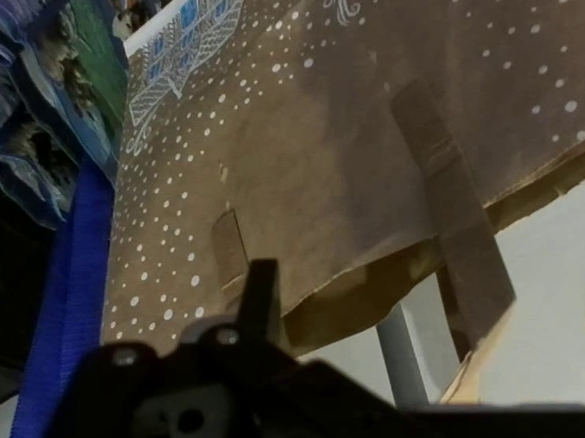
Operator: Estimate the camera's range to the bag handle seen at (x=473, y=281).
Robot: The bag handle seen at (x=473, y=281) sits about 19.2 cm away.
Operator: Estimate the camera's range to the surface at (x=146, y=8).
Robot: The surface at (x=146, y=8) sits about 66.6 cm away.
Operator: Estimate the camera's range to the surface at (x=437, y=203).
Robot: The surface at (x=437, y=203) sits about 22.1 cm away.
